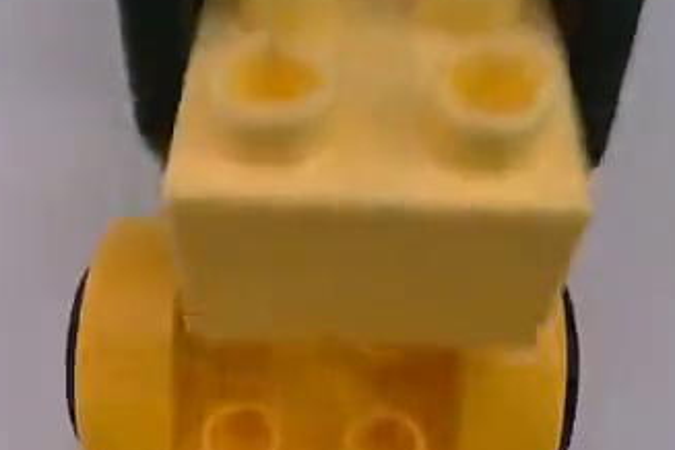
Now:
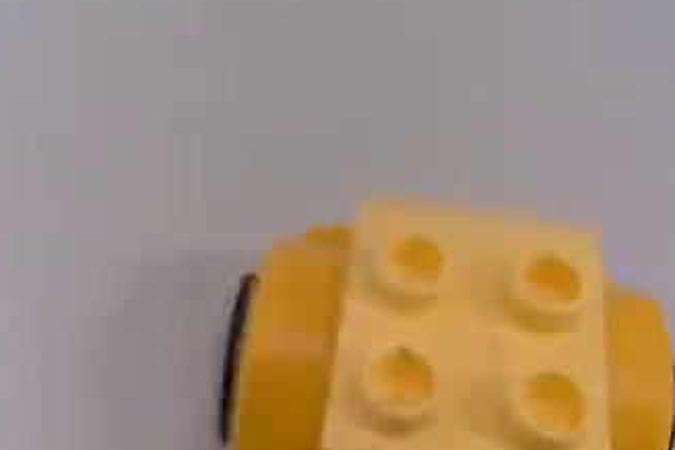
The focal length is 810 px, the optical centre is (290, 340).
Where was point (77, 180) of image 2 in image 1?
out of view
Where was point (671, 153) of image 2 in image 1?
hidden
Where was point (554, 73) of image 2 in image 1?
hidden
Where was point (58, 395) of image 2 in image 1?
out of view
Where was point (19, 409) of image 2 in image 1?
out of view
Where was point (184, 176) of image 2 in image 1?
[32, 171]
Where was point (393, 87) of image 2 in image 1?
hidden
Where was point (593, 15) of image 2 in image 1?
out of view
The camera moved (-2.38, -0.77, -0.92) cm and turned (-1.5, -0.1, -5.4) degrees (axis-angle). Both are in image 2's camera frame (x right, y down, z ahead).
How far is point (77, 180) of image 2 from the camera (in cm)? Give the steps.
Same point in image 1: out of view, so can't triangulate
Estimated depth ≈ 15.7 cm
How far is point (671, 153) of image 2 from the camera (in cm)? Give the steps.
Same point in image 1: hidden, so can't triangulate
Estimated depth ≈ 16.6 cm
